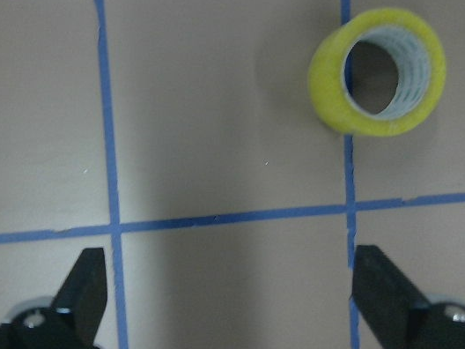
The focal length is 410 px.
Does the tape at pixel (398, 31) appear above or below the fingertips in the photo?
above
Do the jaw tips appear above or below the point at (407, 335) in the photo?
above
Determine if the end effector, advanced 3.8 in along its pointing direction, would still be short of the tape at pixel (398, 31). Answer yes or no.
yes
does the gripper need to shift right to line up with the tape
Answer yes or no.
yes
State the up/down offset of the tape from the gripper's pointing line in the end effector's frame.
up: 4.1 in
